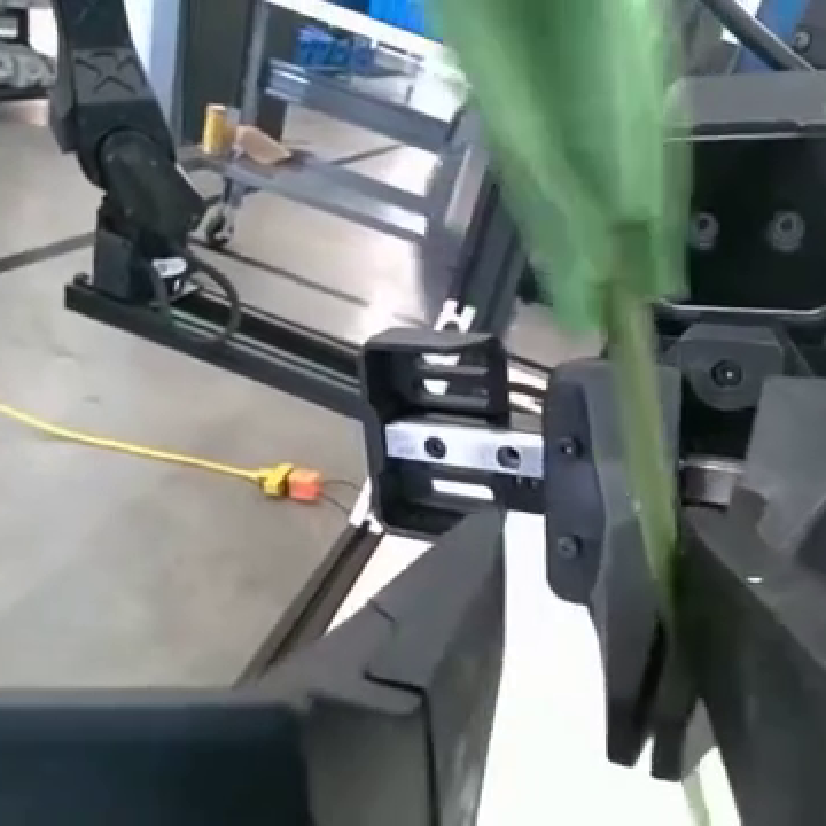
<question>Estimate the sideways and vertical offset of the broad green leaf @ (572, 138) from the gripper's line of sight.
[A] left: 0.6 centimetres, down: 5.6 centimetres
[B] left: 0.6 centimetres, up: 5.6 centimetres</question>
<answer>B</answer>
